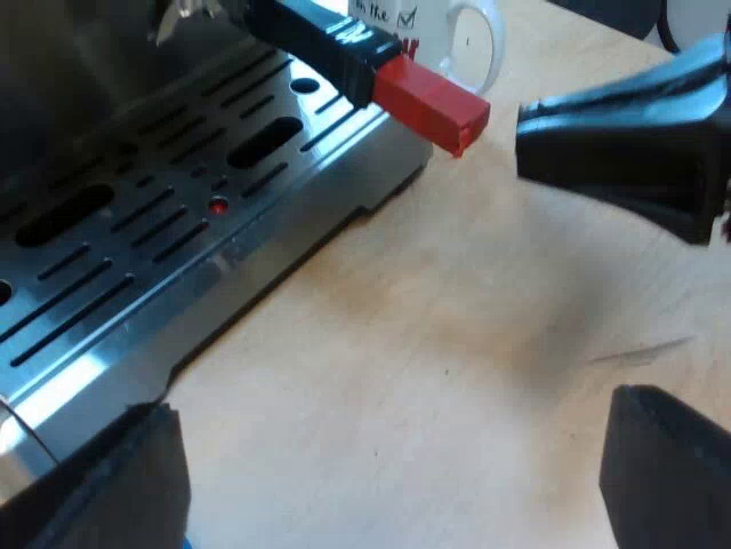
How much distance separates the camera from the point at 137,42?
0.39 metres

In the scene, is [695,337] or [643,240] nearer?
[695,337]

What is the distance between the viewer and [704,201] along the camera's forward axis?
0.744ft

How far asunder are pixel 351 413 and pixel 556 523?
0.372 ft

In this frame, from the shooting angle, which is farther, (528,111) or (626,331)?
(626,331)

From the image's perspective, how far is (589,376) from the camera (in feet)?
1.27

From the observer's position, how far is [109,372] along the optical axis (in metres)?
0.31

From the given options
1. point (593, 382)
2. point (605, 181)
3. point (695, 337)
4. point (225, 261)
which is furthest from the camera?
point (695, 337)

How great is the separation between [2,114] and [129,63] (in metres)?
0.08

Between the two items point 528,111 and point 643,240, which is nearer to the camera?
point 528,111

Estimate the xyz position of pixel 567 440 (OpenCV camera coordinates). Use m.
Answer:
(0.100, 0.077, 0.361)

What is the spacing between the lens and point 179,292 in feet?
1.10

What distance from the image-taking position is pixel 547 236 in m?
0.45

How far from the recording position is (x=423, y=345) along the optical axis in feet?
1.29

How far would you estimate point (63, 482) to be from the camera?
0.09m

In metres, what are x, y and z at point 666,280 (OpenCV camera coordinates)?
(0.182, -0.007, 0.436)

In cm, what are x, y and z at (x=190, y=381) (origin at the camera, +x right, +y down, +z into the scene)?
(-9.7, 4.7, 36.6)

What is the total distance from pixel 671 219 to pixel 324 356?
0.20 metres

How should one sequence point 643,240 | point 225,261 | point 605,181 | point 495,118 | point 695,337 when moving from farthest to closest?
point 495,118 → point 643,240 → point 695,337 → point 225,261 → point 605,181

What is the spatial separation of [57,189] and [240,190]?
9.5 cm

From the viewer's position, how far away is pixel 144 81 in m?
0.41

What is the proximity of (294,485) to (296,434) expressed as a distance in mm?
27
